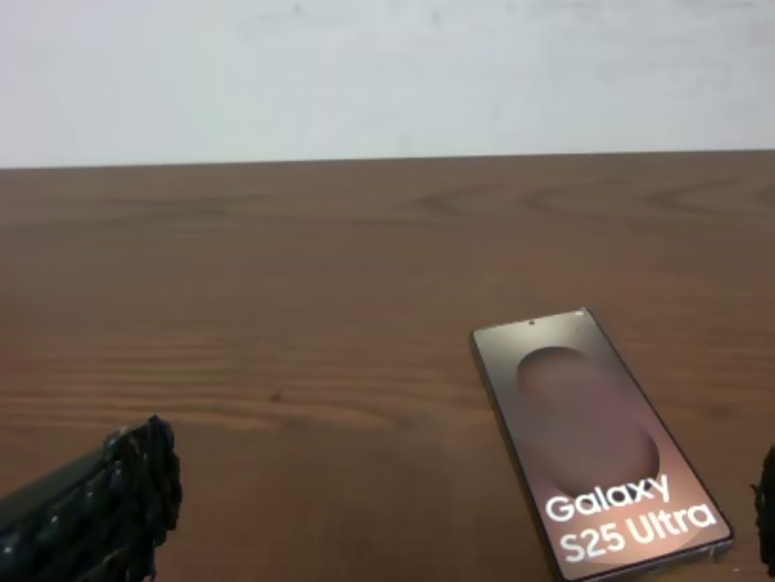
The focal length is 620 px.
The distance from the gripper fingertips to the phone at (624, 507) is what, in inches? 7.4 inches
